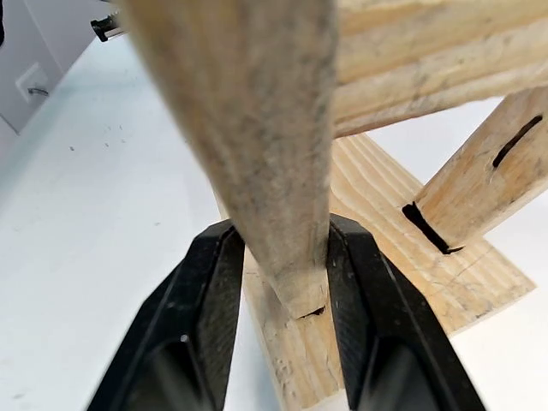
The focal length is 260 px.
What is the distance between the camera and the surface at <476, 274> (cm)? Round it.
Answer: Roughly 14 centimetres.
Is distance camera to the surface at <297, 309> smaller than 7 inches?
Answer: Yes.
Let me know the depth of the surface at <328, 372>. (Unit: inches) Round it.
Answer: Roughly 4 inches.
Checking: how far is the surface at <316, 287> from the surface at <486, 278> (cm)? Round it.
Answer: Roughly 11 centimetres.
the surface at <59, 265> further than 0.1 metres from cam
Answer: Yes.
